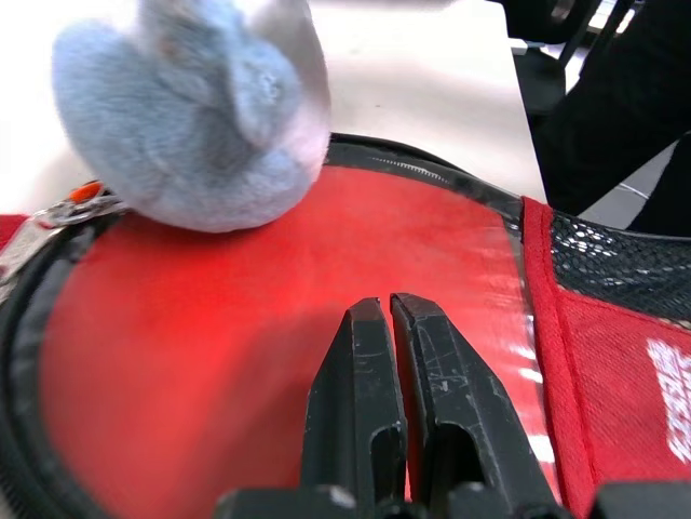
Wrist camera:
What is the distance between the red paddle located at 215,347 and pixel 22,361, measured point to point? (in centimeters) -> 4.8cm
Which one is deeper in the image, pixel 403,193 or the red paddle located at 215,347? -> pixel 403,193
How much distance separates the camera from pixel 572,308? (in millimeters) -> 139mm
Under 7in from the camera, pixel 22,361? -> yes
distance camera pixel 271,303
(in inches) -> 4.9in
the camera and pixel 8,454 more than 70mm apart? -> yes
